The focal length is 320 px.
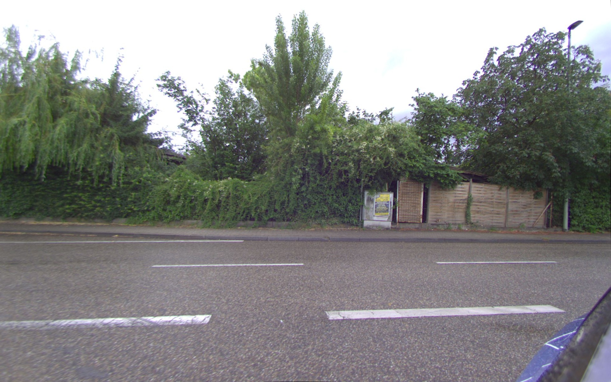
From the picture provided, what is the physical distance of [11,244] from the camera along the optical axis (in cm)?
835

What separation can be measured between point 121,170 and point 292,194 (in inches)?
258

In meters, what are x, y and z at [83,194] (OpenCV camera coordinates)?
(-8.69, 0.26, 12.59)

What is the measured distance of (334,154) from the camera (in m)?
12.0

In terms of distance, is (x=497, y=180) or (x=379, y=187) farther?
(x=497, y=180)

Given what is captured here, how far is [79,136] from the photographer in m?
12.0

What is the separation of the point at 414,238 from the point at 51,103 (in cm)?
1429

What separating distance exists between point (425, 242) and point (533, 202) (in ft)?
23.8

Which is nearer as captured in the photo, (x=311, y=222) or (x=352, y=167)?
(x=352, y=167)

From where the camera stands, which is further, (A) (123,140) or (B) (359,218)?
(A) (123,140)

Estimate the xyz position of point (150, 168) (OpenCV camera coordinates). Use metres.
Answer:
(-6.60, -0.79, 13.83)

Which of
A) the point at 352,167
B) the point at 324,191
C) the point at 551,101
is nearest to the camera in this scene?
the point at 352,167

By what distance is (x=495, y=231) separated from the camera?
40.8 feet

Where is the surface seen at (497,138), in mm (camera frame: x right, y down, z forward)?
(8791, -2103, 14170)

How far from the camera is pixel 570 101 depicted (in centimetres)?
1248

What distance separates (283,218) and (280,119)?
374 cm

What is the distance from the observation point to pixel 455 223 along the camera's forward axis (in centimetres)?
1316

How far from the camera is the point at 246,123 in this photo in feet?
47.9

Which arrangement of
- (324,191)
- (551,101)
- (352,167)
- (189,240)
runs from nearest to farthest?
(189,240), (352,167), (324,191), (551,101)

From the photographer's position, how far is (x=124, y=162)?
12.9 meters

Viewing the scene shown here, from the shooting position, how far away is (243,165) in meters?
16.6

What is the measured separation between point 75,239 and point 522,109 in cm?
1869

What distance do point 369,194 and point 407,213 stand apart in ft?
6.52
